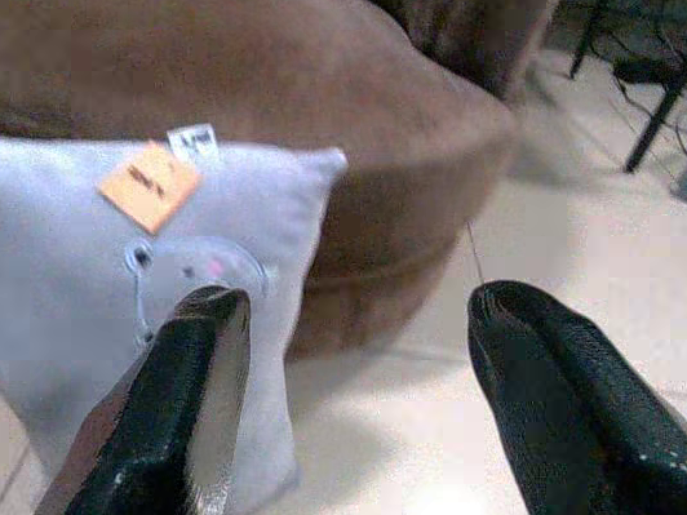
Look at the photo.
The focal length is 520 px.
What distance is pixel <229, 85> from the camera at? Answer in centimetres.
Roughly 42.3 cm.
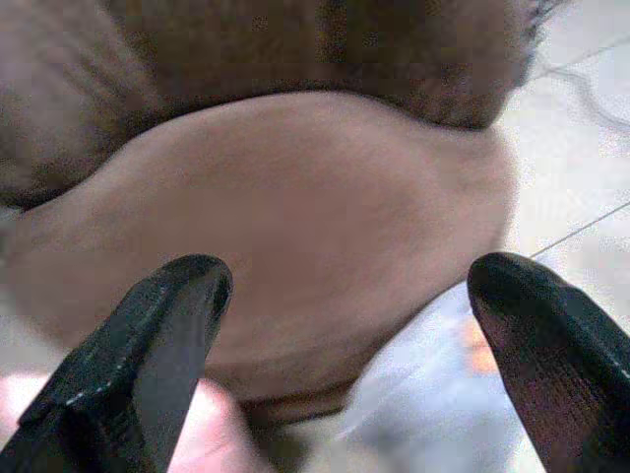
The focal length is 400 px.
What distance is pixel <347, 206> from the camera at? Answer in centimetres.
Roughly 51.4 cm.
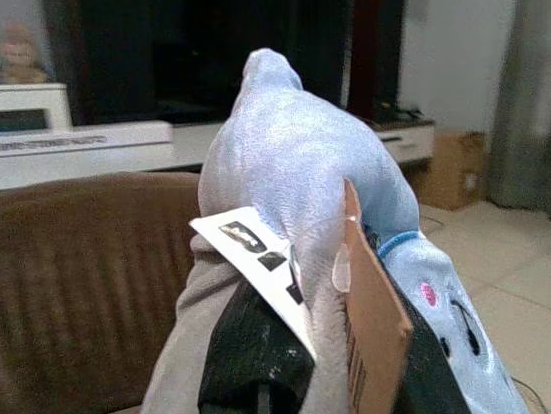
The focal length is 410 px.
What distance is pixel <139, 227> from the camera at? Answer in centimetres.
Roughly 71.3 cm.
